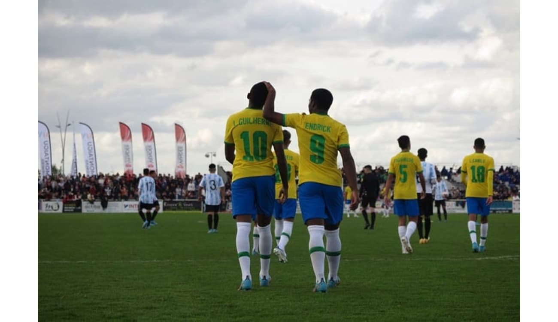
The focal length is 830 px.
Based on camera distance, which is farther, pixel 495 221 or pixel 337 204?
pixel 495 221

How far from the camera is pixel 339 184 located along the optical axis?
9586mm

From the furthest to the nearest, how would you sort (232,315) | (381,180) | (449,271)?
(381,180) > (449,271) > (232,315)

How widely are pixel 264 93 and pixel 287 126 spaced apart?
594 mm

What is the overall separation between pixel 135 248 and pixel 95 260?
3.25 meters

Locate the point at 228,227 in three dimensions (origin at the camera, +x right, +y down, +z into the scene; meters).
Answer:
(-1.74, 2.28, 28.31)

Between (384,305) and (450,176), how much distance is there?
152 feet

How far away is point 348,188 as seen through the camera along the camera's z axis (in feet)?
142

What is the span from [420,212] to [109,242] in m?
7.39

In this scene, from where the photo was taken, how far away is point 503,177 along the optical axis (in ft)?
169

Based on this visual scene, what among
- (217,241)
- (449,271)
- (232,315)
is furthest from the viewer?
(217,241)

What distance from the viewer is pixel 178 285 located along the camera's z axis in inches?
413

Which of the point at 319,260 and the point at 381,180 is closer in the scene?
the point at 319,260

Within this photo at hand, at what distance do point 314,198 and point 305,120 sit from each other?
0.89 m

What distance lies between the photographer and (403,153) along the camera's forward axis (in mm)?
15609

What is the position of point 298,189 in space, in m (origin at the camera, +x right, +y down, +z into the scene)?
(0.22, 0.32, 9.55)

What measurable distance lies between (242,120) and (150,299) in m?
2.30

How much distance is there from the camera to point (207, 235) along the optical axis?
76.7 ft

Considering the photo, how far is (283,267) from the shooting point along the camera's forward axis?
1285cm

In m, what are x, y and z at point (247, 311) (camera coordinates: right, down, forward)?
(-0.30, 1.47, 8.07)

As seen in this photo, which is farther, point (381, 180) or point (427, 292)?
point (381, 180)

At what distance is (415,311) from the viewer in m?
8.11

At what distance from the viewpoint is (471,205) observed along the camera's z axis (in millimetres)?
16203
